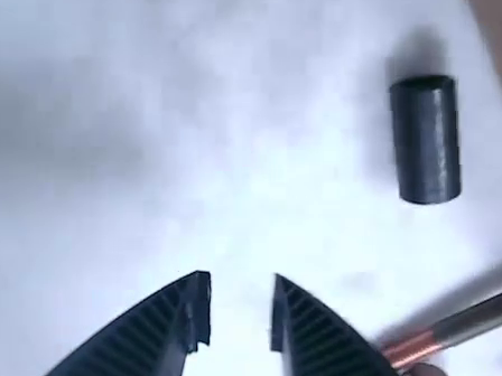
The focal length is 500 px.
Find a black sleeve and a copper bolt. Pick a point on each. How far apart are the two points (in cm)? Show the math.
Black sleeve: at (424, 138), depth ≈ 14.2 cm
Copper bolt: at (474, 322), depth ≈ 17.3 cm
Difference across the image ≈ 6.5 cm
Depth difference = 17.3 - 14.2 = 3.1 cm
Straight-line distance = √(difference across the image² + depth difference²) = √(6.5² + 3.1²) = 7.2 cm
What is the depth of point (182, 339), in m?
0.12
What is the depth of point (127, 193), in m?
0.17
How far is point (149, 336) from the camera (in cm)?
10.8
